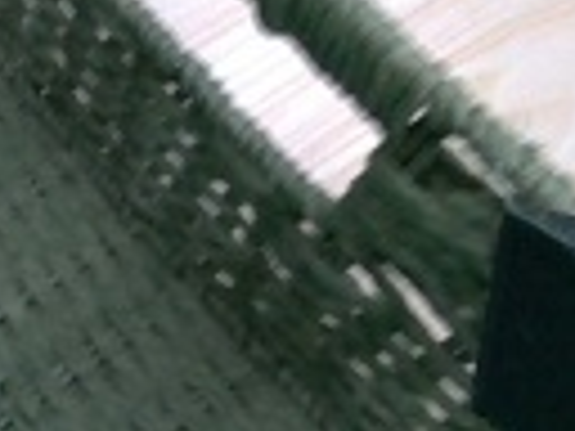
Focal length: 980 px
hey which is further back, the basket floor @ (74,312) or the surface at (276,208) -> the basket floor @ (74,312)
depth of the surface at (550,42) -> 13.3 inches
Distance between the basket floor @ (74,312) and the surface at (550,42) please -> 7.2 inches
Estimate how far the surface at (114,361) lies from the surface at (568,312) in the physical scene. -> 6.3 inches
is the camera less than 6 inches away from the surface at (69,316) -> no
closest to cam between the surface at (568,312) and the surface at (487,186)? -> the surface at (568,312)
